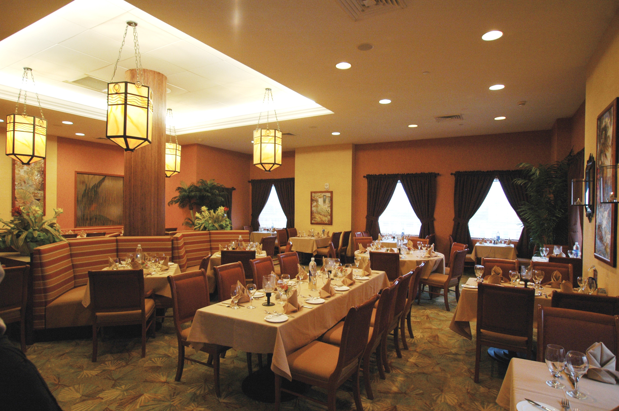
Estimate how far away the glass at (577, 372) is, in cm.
147.3
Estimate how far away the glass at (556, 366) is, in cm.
155.4
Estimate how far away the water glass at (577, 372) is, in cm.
147.3
